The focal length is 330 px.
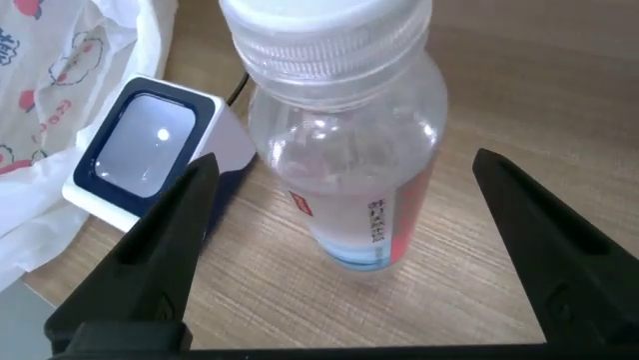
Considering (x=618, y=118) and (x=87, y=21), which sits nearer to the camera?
(x=618, y=118)

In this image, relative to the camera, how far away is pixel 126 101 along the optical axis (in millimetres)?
235

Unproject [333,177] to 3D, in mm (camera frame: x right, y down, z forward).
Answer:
(4, 0, 77)

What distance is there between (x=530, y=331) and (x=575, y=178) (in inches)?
4.27

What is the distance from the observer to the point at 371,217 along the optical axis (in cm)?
9.7

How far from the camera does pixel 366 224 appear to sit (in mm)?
102

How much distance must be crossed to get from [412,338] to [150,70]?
29.7 cm

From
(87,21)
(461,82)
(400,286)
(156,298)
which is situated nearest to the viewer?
(156,298)

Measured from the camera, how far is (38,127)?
0.333 m

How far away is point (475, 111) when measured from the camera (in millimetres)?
257

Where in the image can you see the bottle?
(343, 150)

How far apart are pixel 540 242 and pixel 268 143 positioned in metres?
0.075

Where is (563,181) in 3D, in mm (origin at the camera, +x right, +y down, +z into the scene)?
(168, 1, 222)

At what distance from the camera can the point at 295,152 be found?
7.7 centimetres

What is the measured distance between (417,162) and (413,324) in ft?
0.515

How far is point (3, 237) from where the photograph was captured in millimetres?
248

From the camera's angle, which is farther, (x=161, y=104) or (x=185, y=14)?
(x=185, y=14)

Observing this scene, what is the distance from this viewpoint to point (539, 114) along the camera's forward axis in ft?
0.808
